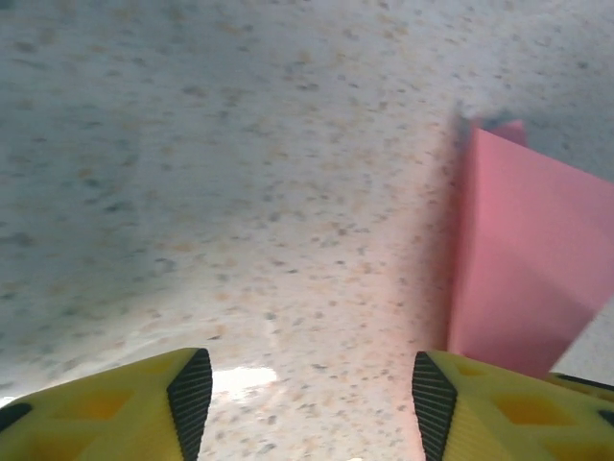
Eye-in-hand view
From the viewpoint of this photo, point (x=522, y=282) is 162 millimeters away.
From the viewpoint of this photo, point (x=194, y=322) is 119 millimeters away.
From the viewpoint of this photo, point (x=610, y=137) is 237 millimeters away.
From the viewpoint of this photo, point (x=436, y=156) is 160 millimeters away.
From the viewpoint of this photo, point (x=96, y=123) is 96 millimeters away.
